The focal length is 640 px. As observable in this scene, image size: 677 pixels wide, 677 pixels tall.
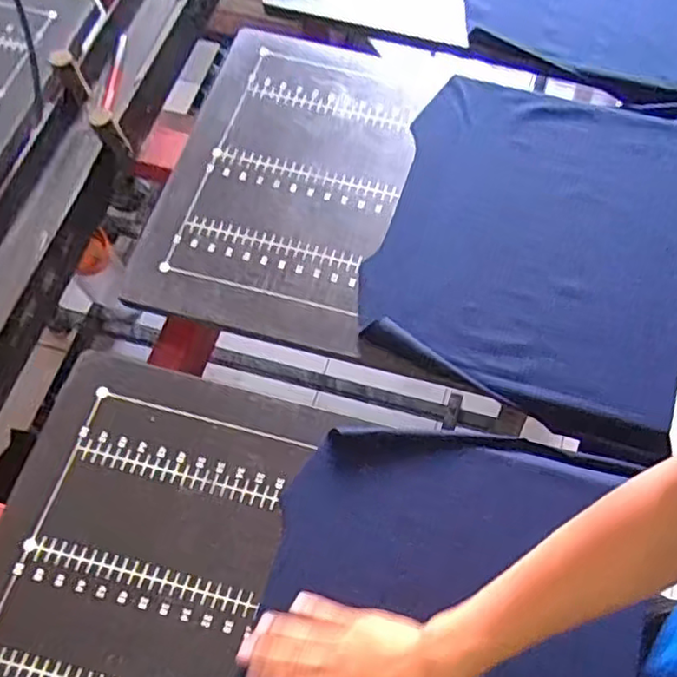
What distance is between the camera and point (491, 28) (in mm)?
897

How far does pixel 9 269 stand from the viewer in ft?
2.566

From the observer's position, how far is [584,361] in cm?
65.4

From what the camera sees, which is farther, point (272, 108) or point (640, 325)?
point (272, 108)

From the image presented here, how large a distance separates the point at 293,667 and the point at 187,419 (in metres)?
0.270

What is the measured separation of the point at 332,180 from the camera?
0.808 m

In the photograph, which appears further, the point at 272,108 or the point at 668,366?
the point at 272,108

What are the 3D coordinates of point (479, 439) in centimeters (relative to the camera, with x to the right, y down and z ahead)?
(14.2, 10.2, 61.7)

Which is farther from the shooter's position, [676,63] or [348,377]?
[676,63]

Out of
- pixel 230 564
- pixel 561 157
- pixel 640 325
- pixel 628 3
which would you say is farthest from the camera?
pixel 628 3

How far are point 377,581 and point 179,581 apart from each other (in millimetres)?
182

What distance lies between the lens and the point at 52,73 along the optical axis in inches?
34.19

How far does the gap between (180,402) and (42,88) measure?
0.427 metres

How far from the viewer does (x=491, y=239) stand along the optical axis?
74.1 centimetres

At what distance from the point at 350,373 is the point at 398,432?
0.074m

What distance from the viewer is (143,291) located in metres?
0.748

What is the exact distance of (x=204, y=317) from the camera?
737 mm

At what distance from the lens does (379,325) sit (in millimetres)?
697

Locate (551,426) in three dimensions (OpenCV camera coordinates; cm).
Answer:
(22.4, 9.2, 63.8)

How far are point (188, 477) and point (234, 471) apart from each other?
43 mm

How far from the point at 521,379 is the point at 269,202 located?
14.10 inches

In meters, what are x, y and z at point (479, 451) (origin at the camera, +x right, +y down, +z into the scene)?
(0.141, 0.113, 0.612)

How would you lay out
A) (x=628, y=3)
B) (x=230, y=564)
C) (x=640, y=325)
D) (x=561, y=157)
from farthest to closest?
(x=628, y=3) → (x=561, y=157) → (x=640, y=325) → (x=230, y=564)
